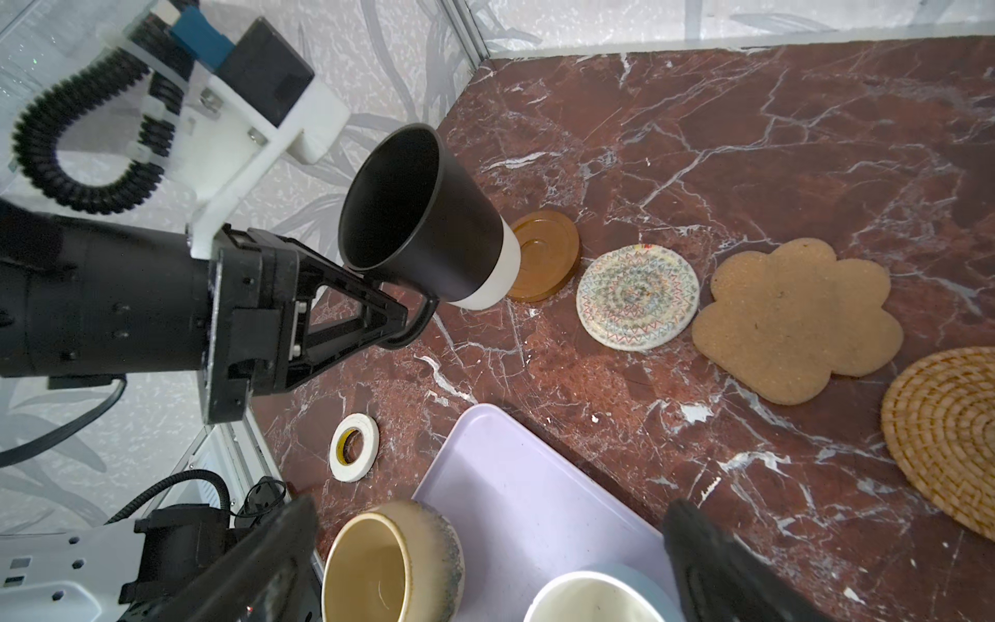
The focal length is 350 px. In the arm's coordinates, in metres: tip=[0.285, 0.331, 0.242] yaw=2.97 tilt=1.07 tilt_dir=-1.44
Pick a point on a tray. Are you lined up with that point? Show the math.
Tray: at (540, 523)
Where the gripper would land if lowered straight down: (626, 522)
Error right in the image ≈ -0.069 m
Error up in the image ≈ 0.001 m
Image right, in the arm's axes = (cos(yaw), sin(yaw)) = (cos(2.97), sin(2.97)) = (-0.985, 0.171)
Image up, in the arm's axes = (-sin(yaw), cos(yaw)) = (-0.171, -0.985)
Move = error right · image right + error up · image up = -0.069 · (-0.985, 0.171) + 0.001 · (-0.171, -0.985) = (0.068, -0.013) m
Goal = tip + move = (0.285, 0.331) + (0.068, -0.013) = (0.353, 0.318) m
Distance to move = √(0.068² + (-0.013)²) = 0.069 m
Lined up (within 0.02 m)? 0.069 ≥ 0.02, so no
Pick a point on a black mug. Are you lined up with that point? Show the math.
Black mug: at (426, 236)
Where the gripper would land if lowered straight down: (626, 522)
Error right in the image ≈ -0.041 m
Error up in the image ≈ 0.123 m
Image right, in the arm's axes = (cos(yaw), sin(yaw)) = (cos(2.97), sin(2.97)) = (-0.985, 0.171)
Image up, in the arm's axes = (-sin(yaw), cos(yaw)) = (-0.171, -0.985)
Move = error right · image right + error up · image up = -0.041 · (-0.985, 0.171) + 0.123 · (-0.171, -0.985) = (0.019, -0.128) m
Goal = tip + move = (0.285, 0.331) + (0.019, -0.128) = (0.304, 0.203) m
Distance to move = √(0.019² + (-0.128)²) = 0.129 m
Lined up (within 0.02 m)? 0.129 ≥ 0.02, so no
